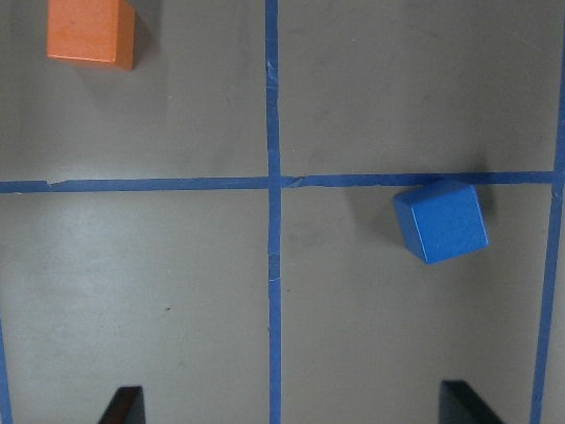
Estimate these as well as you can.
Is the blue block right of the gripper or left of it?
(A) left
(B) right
(B) right
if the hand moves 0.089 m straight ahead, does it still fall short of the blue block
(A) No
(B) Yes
(B) Yes
